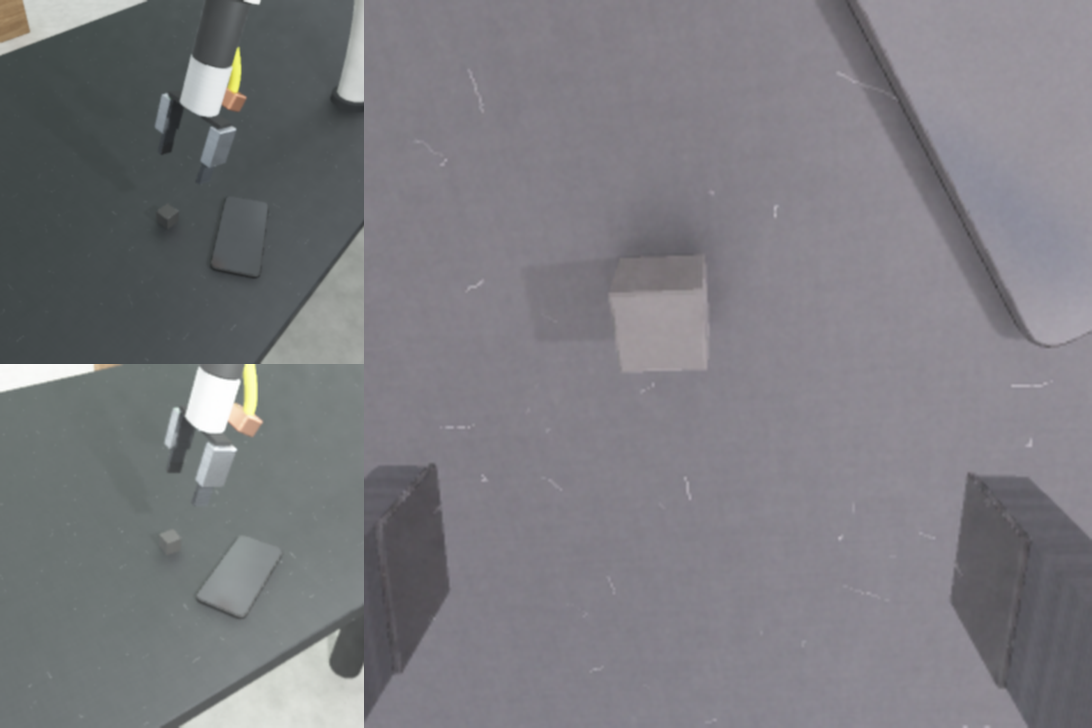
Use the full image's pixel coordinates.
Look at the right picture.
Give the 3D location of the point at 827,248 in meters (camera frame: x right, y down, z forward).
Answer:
(0.028, -0.033, 0.195)

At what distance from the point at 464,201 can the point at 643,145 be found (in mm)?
54

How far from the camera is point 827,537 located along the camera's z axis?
256 mm

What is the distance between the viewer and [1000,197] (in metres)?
0.179

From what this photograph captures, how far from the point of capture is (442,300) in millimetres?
204

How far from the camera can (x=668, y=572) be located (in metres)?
0.267

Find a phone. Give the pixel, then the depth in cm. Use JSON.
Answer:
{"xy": [1083, 111], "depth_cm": 16.8}

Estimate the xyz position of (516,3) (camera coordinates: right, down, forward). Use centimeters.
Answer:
(-5.1, -8.8, 16.1)

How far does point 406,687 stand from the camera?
31.0 centimetres

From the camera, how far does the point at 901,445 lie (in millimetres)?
233

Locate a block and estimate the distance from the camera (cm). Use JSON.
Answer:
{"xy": [659, 314], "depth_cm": 17.9}

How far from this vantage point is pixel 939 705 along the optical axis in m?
0.311

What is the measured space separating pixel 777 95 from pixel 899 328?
0.078 m

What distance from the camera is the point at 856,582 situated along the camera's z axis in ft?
0.882

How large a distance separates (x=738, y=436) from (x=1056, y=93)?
0.133 m
